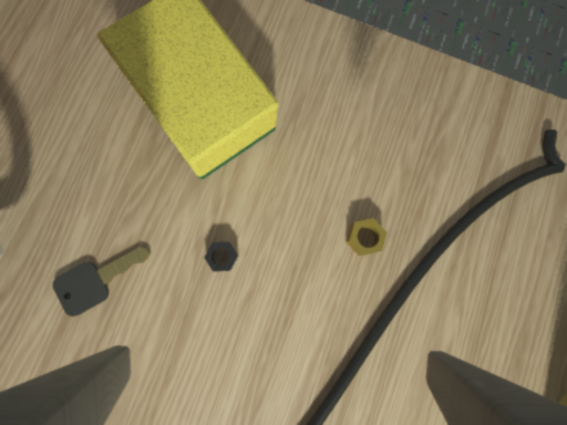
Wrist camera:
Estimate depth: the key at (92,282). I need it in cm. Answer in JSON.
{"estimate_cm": 20.0}
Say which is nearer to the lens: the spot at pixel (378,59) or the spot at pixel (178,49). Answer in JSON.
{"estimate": "spot at pixel (178,49)"}
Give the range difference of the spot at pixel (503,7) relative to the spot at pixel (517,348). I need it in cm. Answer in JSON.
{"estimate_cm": 92.6}
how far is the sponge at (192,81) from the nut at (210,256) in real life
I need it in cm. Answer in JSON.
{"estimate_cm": 9.2}
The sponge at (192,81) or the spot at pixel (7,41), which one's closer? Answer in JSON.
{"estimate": "sponge at (192,81)"}
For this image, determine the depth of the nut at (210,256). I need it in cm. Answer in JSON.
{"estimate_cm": 20.1}
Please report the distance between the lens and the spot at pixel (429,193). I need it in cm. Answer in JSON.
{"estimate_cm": 22.4}
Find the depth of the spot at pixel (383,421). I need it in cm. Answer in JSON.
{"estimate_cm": 20.3}
